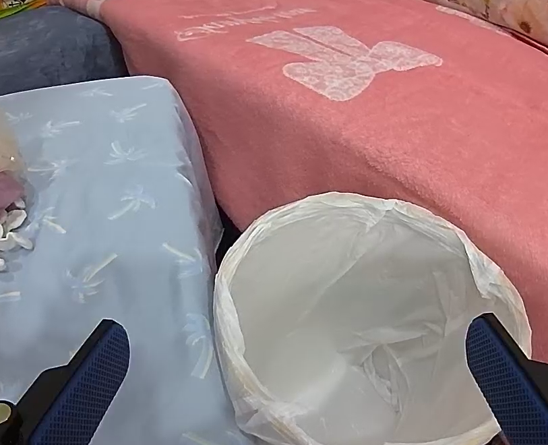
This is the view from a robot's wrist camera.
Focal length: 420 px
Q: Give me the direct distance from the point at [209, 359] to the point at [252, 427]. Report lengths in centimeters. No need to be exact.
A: ~6 cm
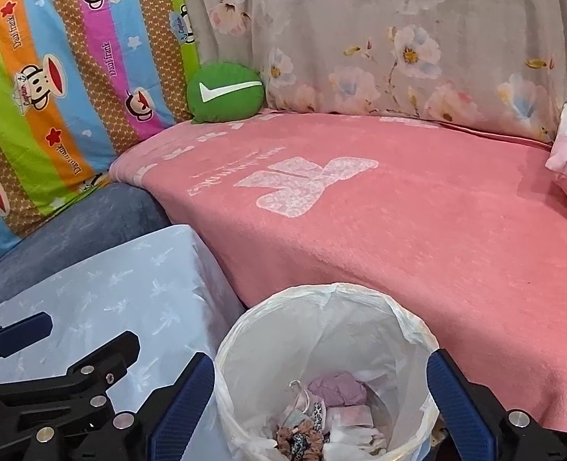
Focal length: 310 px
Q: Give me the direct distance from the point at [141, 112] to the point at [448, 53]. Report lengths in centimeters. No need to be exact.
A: ~114 cm
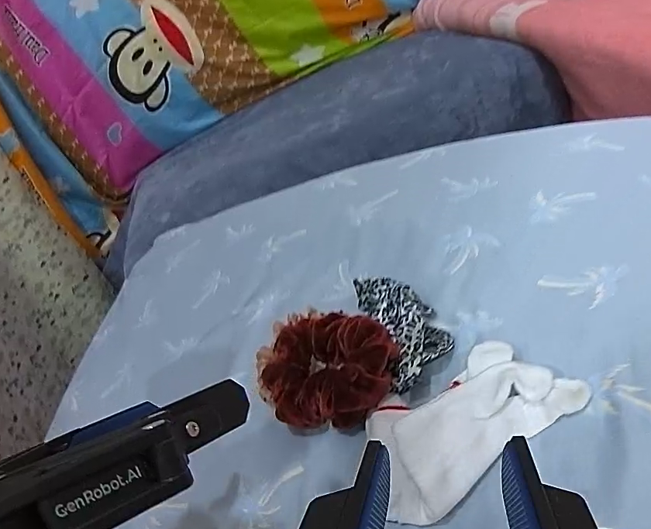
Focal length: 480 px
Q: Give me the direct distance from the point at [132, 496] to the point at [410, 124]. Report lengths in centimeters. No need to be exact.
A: ~64 cm
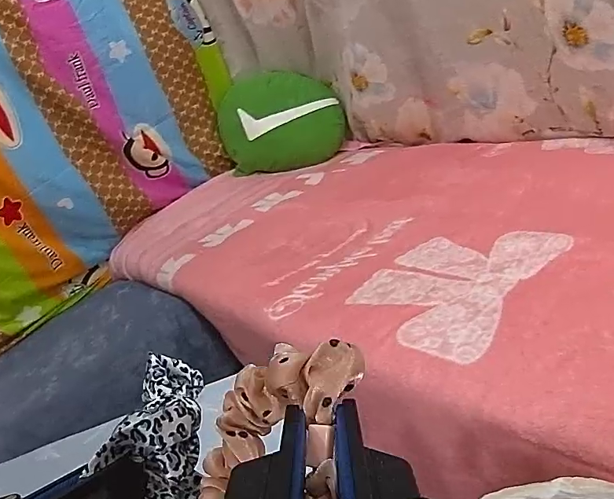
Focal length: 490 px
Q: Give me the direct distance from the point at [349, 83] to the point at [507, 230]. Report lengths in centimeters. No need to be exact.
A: ~72 cm
